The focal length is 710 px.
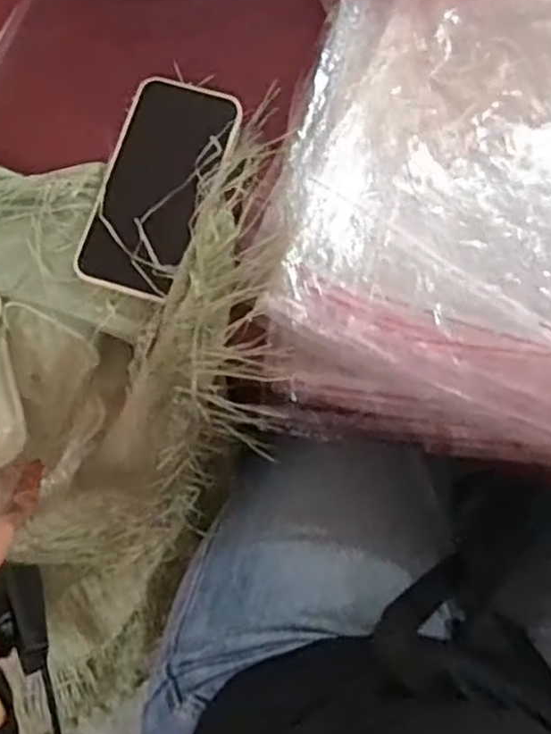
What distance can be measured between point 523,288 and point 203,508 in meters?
0.317

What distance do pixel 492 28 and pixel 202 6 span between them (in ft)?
0.744

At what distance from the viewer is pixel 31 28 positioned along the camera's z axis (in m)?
0.515

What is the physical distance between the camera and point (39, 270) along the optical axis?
0.490 meters

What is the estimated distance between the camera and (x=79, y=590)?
27.86 inches

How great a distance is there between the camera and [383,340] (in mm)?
486

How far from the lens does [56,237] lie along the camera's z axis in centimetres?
49.3

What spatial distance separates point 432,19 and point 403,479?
357mm

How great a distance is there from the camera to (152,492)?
1.933 feet

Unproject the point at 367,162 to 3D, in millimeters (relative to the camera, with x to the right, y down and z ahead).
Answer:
(65, -147, 484)

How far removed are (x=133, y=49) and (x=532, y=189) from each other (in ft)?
1.074

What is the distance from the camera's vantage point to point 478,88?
495 millimetres

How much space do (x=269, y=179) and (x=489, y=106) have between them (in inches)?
6.70

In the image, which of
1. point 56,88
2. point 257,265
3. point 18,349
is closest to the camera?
point 257,265

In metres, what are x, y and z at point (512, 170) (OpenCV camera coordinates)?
(0.168, -0.144, 0.493)

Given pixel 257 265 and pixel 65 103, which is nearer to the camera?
pixel 257 265

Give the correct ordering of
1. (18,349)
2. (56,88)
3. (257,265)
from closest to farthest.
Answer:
(257,265) < (56,88) < (18,349)

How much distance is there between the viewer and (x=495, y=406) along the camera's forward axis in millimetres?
494

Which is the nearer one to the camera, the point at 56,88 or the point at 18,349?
the point at 56,88

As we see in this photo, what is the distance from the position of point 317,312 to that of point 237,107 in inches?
6.47

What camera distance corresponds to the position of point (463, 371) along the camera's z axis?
1.613 feet

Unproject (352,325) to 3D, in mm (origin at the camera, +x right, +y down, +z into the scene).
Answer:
(51, -32, 482)
